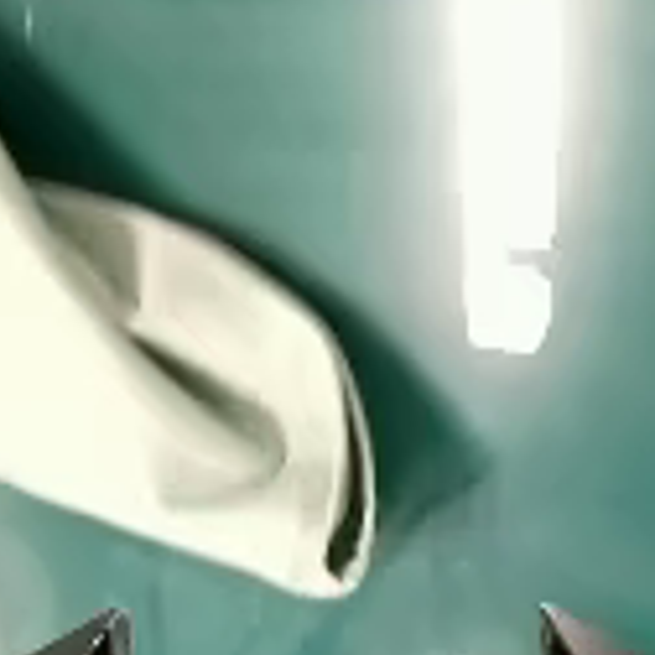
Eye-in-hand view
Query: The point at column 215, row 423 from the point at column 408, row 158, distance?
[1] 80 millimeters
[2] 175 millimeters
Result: [1] 80 millimeters
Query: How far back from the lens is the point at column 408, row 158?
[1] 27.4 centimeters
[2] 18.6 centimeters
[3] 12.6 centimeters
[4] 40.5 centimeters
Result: [1] 27.4 centimeters
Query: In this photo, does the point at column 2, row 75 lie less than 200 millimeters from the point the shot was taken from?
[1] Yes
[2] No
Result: [2] No
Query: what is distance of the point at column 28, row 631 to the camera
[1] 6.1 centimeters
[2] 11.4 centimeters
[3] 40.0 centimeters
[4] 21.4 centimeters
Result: [3] 40.0 centimeters
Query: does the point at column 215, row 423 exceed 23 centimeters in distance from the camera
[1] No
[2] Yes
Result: [2] Yes
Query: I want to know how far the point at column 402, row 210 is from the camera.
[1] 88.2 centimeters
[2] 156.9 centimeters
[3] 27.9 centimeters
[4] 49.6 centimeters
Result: [3] 27.9 centimeters
